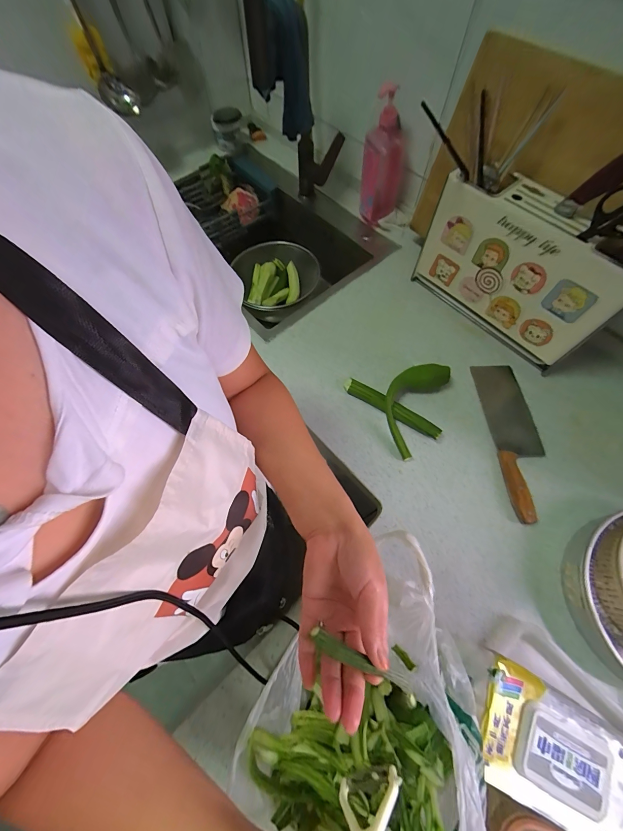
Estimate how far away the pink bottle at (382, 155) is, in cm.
72.4
